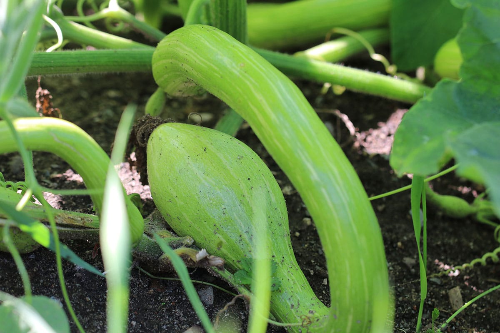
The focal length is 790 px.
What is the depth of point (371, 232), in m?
0.510
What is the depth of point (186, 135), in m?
0.621
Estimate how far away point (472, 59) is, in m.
0.541
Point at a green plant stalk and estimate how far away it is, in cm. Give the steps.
Pixel: (274, 58)
Opposite edges: (34, 58), (430, 88)
Apparent span = √((430 - 34)² + (88 - 58)²) = 397 px
Physical span ≈ 38.1 cm
Depth = focal length × physical span / apparent span = 790 × 38.1 / 397 = 75.8 cm
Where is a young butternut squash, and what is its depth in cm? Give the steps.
Pixel: (226, 207)
Opposite edges: (159, 127), (321, 320)
Apparent span = √((321 - 159)² + (320 - 127)²) = 252 px
Physical span ≈ 18.9 cm
Depth = focal length × physical span / apparent span = 790 × 18.9 / 252 = 59.2 cm
